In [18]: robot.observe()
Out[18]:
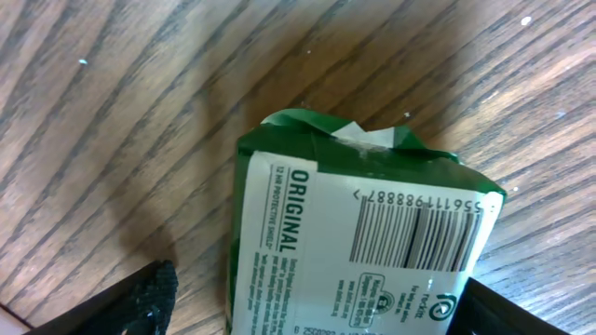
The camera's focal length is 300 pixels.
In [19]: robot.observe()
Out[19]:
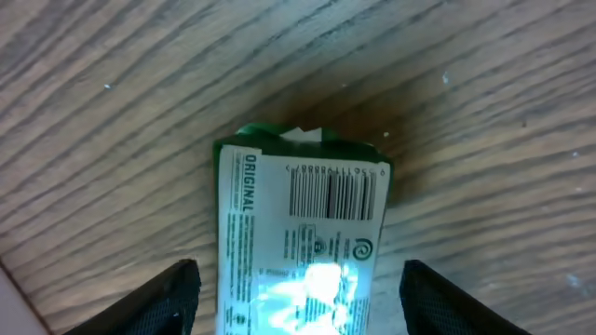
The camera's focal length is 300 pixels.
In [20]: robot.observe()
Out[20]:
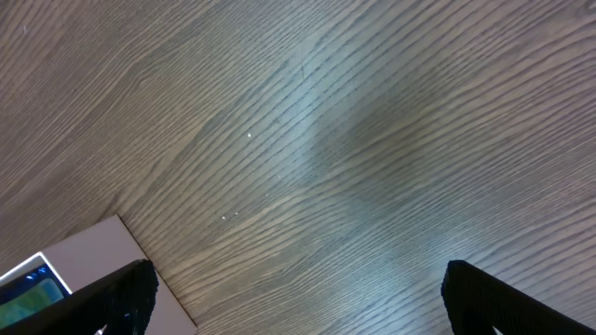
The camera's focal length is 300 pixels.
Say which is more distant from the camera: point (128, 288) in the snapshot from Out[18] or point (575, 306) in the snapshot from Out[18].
point (575, 306) in the snapshot from Out[18]
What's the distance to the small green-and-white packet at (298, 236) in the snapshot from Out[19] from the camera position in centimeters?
8.8
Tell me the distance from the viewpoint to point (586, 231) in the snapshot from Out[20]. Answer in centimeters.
30.0
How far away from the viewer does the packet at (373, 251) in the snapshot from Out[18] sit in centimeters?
6.1
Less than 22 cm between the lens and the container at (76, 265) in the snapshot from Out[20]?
no
